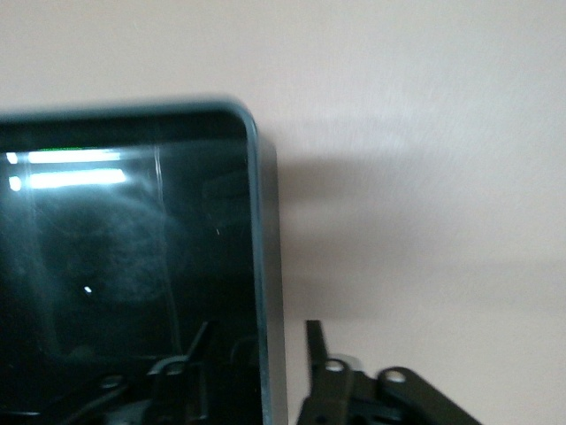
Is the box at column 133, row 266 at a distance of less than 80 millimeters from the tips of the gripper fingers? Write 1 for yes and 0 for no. 0
